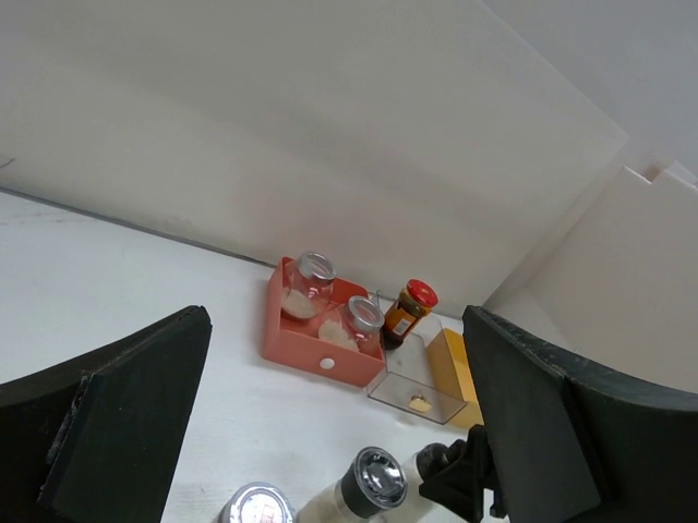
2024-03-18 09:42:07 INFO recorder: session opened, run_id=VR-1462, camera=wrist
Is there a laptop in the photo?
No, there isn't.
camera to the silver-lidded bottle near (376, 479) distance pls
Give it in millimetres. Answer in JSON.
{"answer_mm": 412}
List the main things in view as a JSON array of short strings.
["orange-red box", "glass jars with silver lids", "jar with a red lid", "clear tray", "yellow box", "containers with shiny lids", "dark gripper fingers", "white surface"]
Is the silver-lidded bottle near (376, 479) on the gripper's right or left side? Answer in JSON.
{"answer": "right"}
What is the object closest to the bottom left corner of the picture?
It is a dark gripper finger.
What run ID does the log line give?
VR-1462
